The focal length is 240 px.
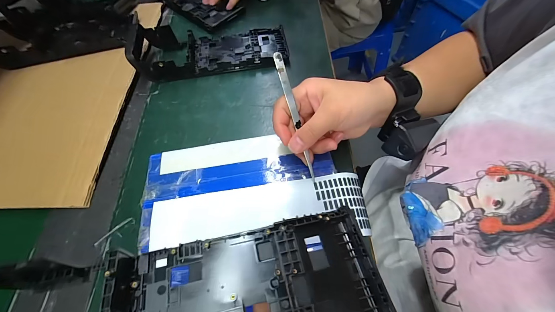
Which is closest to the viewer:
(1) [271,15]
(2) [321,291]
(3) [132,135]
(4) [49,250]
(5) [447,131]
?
(2) [321,291]

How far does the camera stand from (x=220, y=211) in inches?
9.48

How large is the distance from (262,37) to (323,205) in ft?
0.912

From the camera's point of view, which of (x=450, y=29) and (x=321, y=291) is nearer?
(x=321, y=291)

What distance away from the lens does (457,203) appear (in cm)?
19.3

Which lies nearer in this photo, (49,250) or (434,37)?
(49,250)

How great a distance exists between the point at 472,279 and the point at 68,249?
35.9cm

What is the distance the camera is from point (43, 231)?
25.8cm

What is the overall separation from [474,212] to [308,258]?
0.449 feet

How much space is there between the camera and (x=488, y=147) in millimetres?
184

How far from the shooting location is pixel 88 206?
0.873 ft

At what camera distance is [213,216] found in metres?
0.238

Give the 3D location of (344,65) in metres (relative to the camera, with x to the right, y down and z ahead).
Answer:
(0.354, -0.476, 1.263)

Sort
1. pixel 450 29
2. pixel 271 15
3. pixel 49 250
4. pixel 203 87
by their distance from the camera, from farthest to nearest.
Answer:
pixel 450 29, pixel 271 15, pixel 203 87, pixel 49 250

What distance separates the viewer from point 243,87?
0.337 metres

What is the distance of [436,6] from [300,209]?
1.220m

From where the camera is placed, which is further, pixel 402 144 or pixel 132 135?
pixel 132 135

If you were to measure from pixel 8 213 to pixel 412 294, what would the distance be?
46.0 cm

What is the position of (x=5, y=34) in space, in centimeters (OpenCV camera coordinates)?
(-43.4, -19.4, 38.3)

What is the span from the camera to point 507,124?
17.7 cm

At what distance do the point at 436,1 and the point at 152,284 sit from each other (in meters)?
1.348

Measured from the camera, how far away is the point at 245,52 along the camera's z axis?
36.0cm

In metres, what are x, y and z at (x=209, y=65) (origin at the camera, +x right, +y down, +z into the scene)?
(-0.099, -0.133, 0.350)
